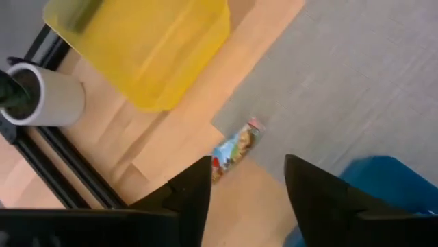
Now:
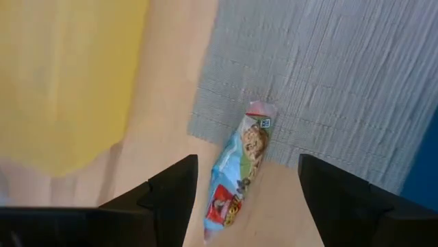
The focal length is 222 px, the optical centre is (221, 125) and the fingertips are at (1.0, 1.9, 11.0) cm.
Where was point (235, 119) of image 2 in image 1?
[241, 124]
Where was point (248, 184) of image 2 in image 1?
[232, 163]
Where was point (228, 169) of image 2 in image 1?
[224, 150]
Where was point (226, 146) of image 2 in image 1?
[229, 138]
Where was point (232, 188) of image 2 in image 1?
[222, 161]
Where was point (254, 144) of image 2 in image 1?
[244, 140]
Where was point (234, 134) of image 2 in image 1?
[236, 132]
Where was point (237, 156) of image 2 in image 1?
[233, 144]
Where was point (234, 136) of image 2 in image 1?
[236, 134]
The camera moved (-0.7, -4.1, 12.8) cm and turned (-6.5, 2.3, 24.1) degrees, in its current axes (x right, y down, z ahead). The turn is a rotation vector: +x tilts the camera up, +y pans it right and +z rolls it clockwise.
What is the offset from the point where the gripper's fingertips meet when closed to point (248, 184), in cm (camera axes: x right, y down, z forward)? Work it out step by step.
Same point in image 1: (232, 163)
Lens distortion: small
Without the rotation = (232, 163) rotated by (6.5, -2.3, -24.1) degrees = (232, 132)
Parallax in y = 132 - 184 = -52 px
Pixels from centre = 132 - 125 = 7 px
Depth = (focal length * move down - pixels from centre * move ahead) / parallax = (222 * (-4.1) - 7 * 12.8) / (-52) = (-910.2 - 89.6) / (-52) = -999.8 / (-52) = 19.2 cm
Right of the camera = (x - centre x) * depth / focal length = (248 - 221) * 19.2 / 222 = 2.3 cm
Down from the camera = (y - centre y) * depth / focal length = (184 - 125) * 19.2 / 222 = 5.1 cm
From the fingertips = (right, down, depth) - fingertips = (2.3, 5.1, 19.2) - (1.0, 1.9, 11.0) = (1.3, 3.2, 8.2) cm
Is that point where the fingertips would close? no
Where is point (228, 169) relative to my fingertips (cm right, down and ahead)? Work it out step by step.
Same point in image 1: (224, 150)
Lens distortion: small
Without the rotation = (224, 150) rotated by (6.5, -2.3, -24.1) degrees = (220, 124)
Parallax in y = 124 - 169 = -45 px
Pixels from centre = 124 - 125 = -1 px
Depth = (focal length * move down - pixels from centre * move ahead) / parallax = (222 * (-4.1) - (-1) * 12.8) / (-45) = (-910.2 - (-12.8)) / (-45) = -897.4 / (-45) = 19.9 cm
Right of the camera = (x - centre x) * depth / focal length = (228 - 221) * 19.9 / 222 = 0.6 cm
Down from the camera = (y - centre y) * depth / focal length = (169 - 125) * 19.9 / 222 = 3.9 cm
From the fingertips = (right, down, depth) - fingertips = (0.6, 3.9, 19.9) - (1.0, 1.9, 11.0) = (-0.4, 2.0, 8.9) cm
Is that point where the fingertips would close? no
